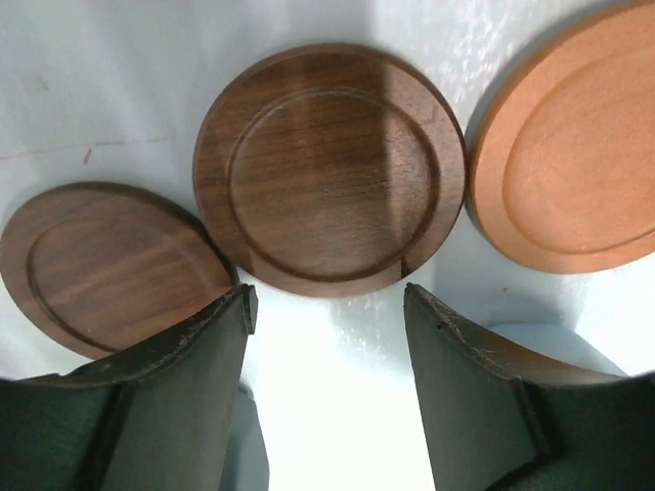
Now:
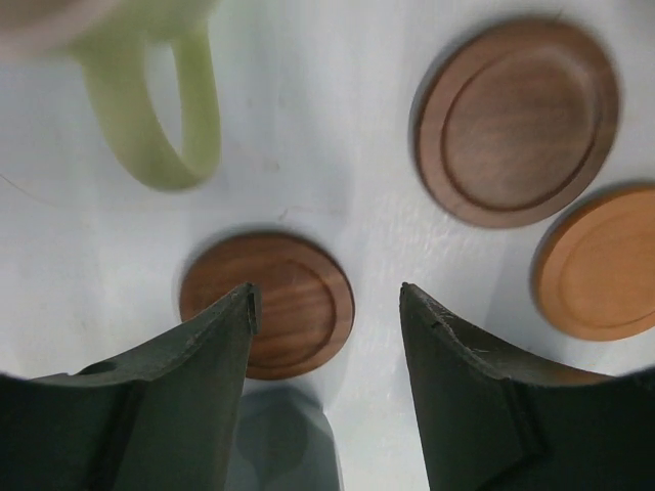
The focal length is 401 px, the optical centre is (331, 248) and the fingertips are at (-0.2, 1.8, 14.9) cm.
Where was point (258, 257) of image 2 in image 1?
[77, 219]
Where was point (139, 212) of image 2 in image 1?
out of view
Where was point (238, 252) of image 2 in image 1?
[50, 216]
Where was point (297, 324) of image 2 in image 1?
[163, 302]
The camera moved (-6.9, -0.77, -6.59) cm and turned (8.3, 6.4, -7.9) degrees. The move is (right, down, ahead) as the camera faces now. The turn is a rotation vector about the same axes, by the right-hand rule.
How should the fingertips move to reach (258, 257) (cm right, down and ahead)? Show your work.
In image 1: (77, 219)
Lens distortion: small
Corrected for the turn = (77, 219) rotated by (-8.3, -6.4, 7.9) degrees = (14, 237)
Parallax in x = 14 - 258 = -244 px
Pixels from centre = 14 - 331 = -317 px
Depth = (focal length * move right - pixels from centre * move ahead) / parallax = (401 * (-6.9) - (-317) * (-6.59)) / (-244) = (-2766.9 - 2089.03) / (-244) = -4855.93 / (-244) = 19.9 cm
Right of the camera = (x - centre x) * depth / focal length = (258 - 331) * 19.9 / 401 = -3.6 cm
Down from the camera = (y - centre y) * depth / focal length = (257 - 248) * 19.9 / 401 = 0.4 cm
From the fingertips = (right, down, depth) - fingertips = (-3.6, 0.4, 19.9) - (-0.2, 1.8, 14.9) = (-3.4, -1.4, 5.0) cm
Would the fingertips close on that exact spot? no
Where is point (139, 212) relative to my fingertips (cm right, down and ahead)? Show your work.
In image 1: out of view, so can't triangulate
Depth ≈ 18.8 cm
Right of the camera = (x - centre x) * depth / focal length = (139 - 331) * 18.8 / 401 = -9.0 cm
Down from the camera = (y - centre y) * depth / focal length = (212 - 248) * 18.8 / 401 = -1.7 cm
From the fingertips = (right, down, depth) - fingertips = (-9.0, -1.7, 18.8) - (-0.2, 1.8, 14.9) = (-8.8, -3.5, 3.9) cm
Would the fingertips close on that exact spot? no
